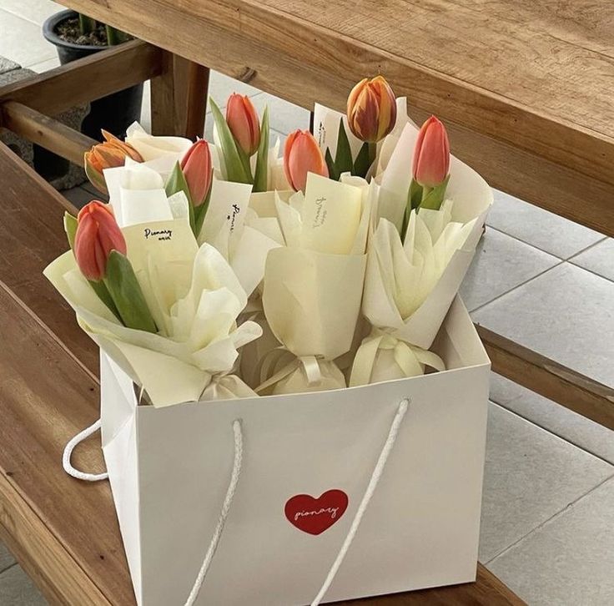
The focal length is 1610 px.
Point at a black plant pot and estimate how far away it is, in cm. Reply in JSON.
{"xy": [99, 110], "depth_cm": 265.5}
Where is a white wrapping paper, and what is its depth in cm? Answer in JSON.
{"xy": [317, 280], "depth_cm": 139.5}
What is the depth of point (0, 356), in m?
1.635
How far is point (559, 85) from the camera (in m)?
1.631
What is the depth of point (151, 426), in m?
1.350
